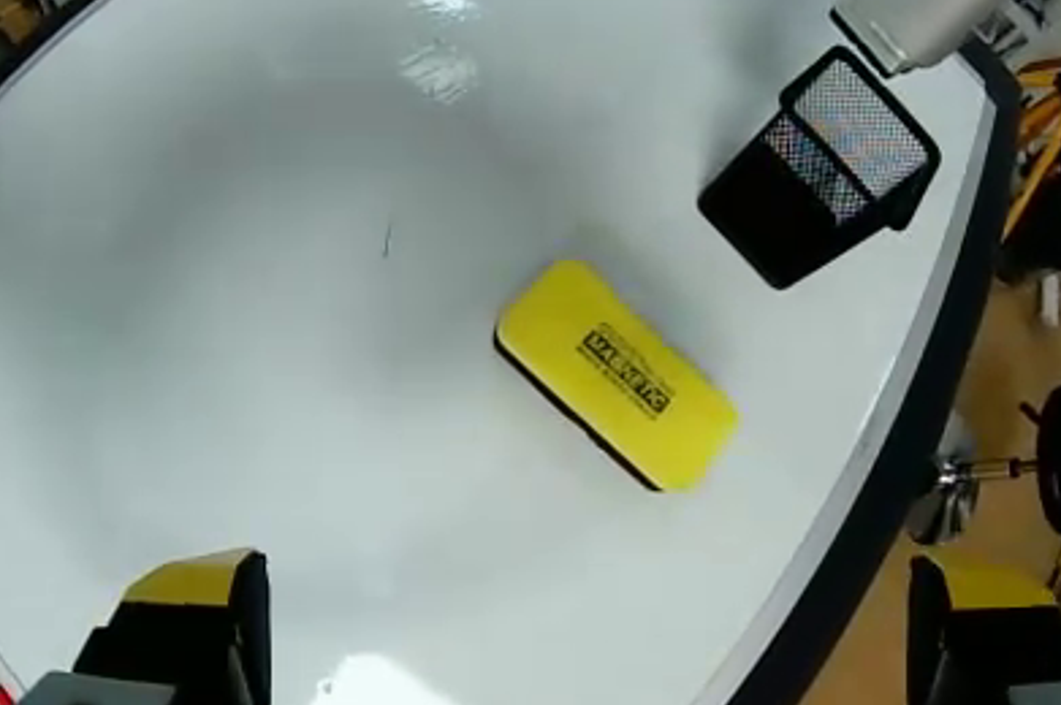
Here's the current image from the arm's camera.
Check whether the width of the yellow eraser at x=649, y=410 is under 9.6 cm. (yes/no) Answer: Yes
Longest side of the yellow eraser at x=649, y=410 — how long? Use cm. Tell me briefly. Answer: around 11.0 cm
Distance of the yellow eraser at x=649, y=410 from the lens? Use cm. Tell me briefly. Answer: I'd estimate 24.2 cm.
